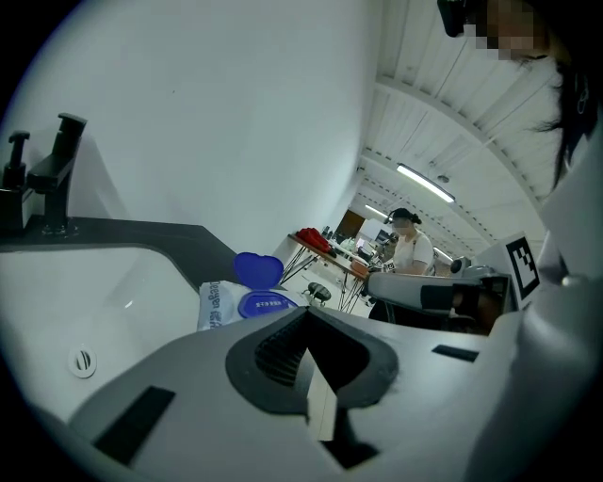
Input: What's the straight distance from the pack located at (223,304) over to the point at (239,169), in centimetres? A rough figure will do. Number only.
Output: 46
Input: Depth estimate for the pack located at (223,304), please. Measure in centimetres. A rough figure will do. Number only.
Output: 18
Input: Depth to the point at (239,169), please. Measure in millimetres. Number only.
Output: 461
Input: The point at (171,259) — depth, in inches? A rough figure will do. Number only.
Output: 9
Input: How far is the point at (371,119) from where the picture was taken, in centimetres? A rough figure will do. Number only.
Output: 187
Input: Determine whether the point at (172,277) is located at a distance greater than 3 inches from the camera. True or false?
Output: True.
